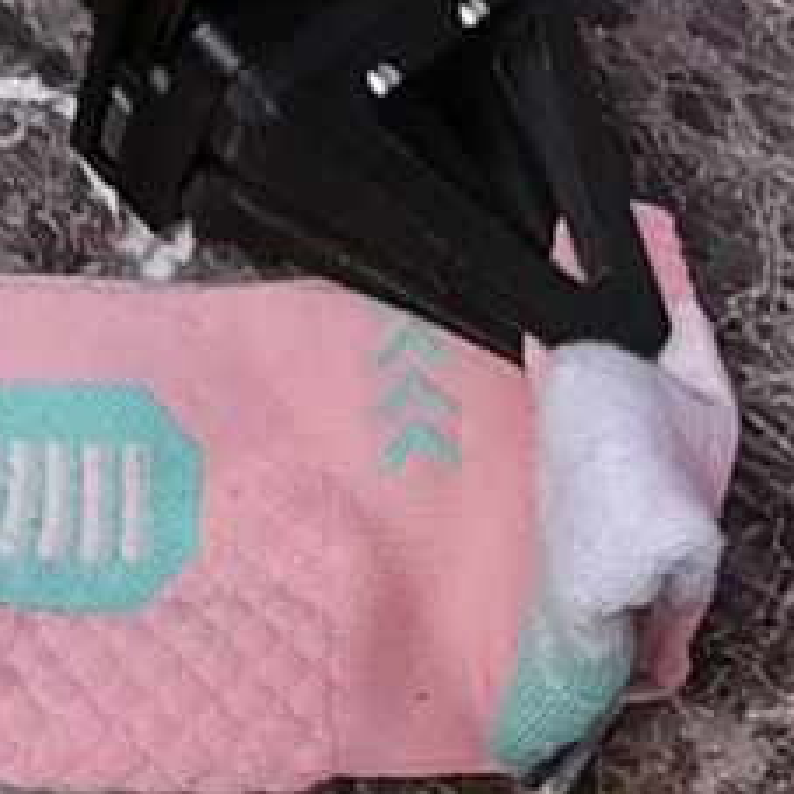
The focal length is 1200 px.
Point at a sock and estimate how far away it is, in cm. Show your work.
Location: (12, 529)
Edge pixels: (183, 289), (234, 791)
Span in the image = sqrt((234 - 183)^2 + (791 - 289)^2) = 505 px
Actual span: about 9.0 cm
Distance from the camera = focal length * actual span / span in the image = 1200 * 9.0 / 505 = 21.4 cm
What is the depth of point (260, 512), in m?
0.20
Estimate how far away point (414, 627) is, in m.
0.20
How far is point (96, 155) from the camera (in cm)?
22.0
